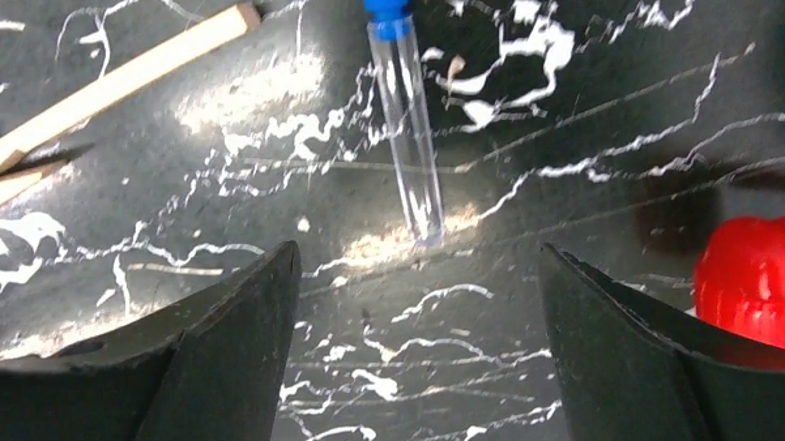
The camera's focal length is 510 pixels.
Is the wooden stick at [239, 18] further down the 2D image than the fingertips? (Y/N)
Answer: N
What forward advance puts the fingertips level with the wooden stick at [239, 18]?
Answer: Around 4.6 centimetres
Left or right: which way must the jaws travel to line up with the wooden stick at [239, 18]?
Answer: Left
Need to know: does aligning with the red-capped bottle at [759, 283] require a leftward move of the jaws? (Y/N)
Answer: N
